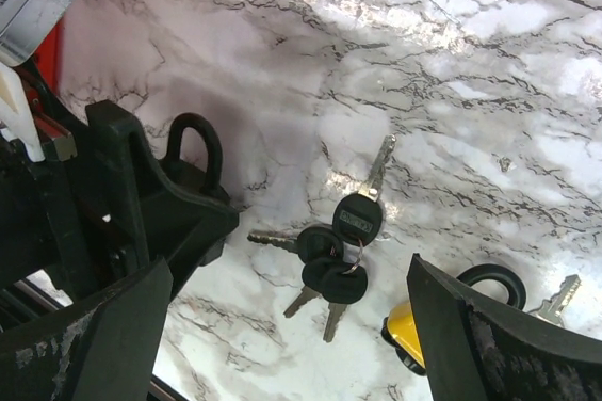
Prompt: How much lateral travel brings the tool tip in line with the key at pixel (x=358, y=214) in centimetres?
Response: right: 3.6 cm

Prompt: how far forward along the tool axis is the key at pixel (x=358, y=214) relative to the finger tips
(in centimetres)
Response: ~6.7 cm

